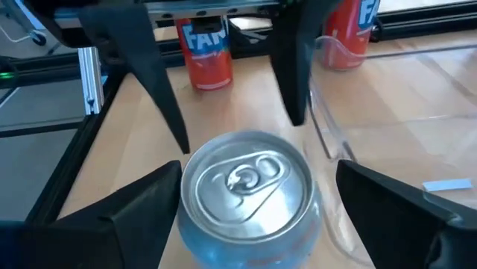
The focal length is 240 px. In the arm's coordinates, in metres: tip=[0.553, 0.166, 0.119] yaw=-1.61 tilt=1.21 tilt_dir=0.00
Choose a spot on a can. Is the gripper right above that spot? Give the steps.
Can: pixel (246, 190)
Going straight down, the gripper lands at: (263, 177)
Offset right in the image ≈ -0.008 m
Offset up in the image ≈ -0.011 m
Image right, in the arm's axes = (cos(yaw), sin(yaw)) = (cos(-1.61), sin(-1.61)) = (-0.039, -0.999)
Image up, in the arm's axes = (-sin(yaw), cos(yaw)) = (0.999, -0.039)
Move = offset right · image right + offset up · image up = -0.008 · (-0.039, -0.999) + (-0.011) · (0.999, -0.039) = (-0.011, 0.008) m
Target = tip + move = (0.553, 0.166) + (-0.011, 0.008) = (0.542, 0.174) m
Length of the move = √((-0.011)² + 0.008²) = 0.014 m
Lined up (within 0.02 m)? 0.014 < 0.02, so yes
